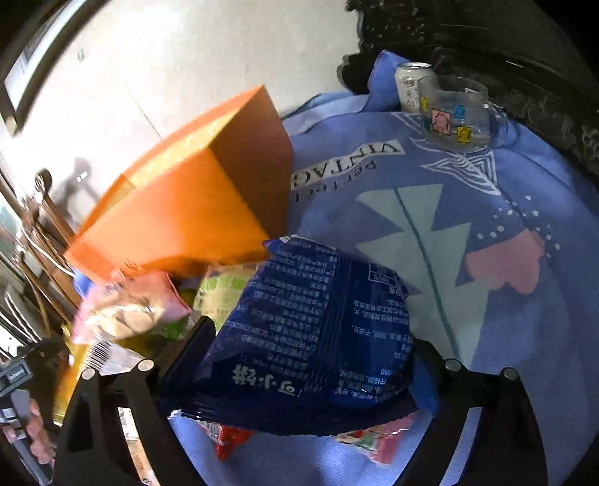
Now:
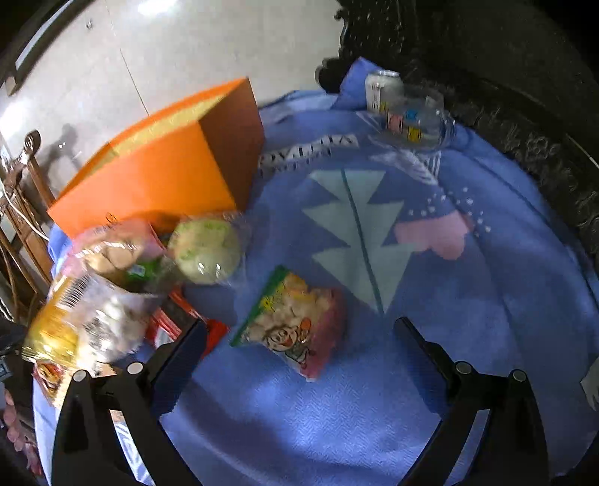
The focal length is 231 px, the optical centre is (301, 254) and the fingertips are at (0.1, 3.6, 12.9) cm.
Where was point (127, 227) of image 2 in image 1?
[142, 285]
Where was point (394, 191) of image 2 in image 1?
[456, 209]
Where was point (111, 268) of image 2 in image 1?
[130, 333]
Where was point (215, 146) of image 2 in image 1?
[238, 173]
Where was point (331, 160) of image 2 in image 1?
[378, 174]
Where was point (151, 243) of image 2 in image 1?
[172, 303]
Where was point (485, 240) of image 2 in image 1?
[556, 262]
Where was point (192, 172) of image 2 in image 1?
[213, 205]
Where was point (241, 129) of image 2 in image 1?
[264, 146]
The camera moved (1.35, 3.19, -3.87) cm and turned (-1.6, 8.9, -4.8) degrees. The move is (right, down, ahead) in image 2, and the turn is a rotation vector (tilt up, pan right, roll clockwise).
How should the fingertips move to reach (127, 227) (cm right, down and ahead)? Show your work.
In image 1: (142, 285)
Lens distortion: too large to triangulate
Depth ≈ 16.9 cm
Right of the camera ≈ -16.1 cm
Down from the camera ≈ -2.6 cm
Offset = (right, down, depth) - fingertips = (-16.1, -2.6, 16.9) - (0.1, 3.6, 12.9) = (-16.2, -6.2, 4.0) cm
Would the fingertips close on that exact spot? no
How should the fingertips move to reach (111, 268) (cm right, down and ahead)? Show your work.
In image 1: (130, 333)
Lens distortion: too large to triangulate
Depth ≈ 14.9 cm
Right of the camera ≈ -16.3 cm
Down from the camera ≈ 1.2 cm
Offset = (right, down, depth) - fingertips = (-16.3, 1.2, 14.9) - (0.1, 3.6, 12.9) = (-16.4, -2.4, 2.0) cm
Would the fingertips close on that exact spot? no
